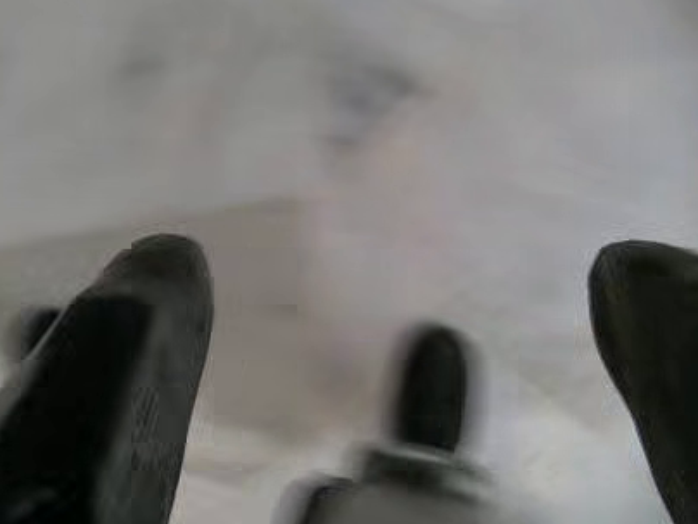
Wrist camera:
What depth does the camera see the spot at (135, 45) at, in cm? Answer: roughly 71.6 centimeters
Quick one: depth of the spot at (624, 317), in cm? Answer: roughly 9.4 centimeters
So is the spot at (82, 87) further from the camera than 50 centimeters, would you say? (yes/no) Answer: yes
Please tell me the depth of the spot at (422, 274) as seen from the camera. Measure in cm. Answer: roughly 63.4 centimeters
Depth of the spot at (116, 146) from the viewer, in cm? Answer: roughly 71.5 centimeters
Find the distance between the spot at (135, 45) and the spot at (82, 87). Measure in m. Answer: roughly 0.075 meters
